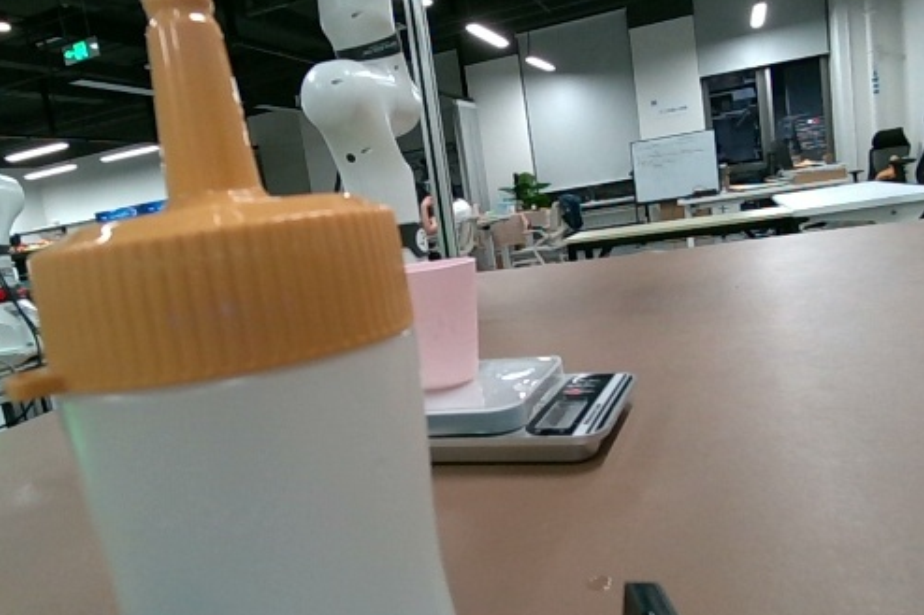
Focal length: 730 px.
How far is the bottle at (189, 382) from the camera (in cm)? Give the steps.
Actual size ≈ 5.0 cm
Edges: (56, 408), (413, 341)
Size in pixels = sqrt((413 - 56)^2 + (408 - 341)^2) = 363 px
Distance = focal length * actual size / size in pixels = 730 * 5.0 / 363 = 10.1 cm
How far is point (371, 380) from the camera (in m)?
0.10
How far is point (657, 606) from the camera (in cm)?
13.5
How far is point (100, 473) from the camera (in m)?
0.10
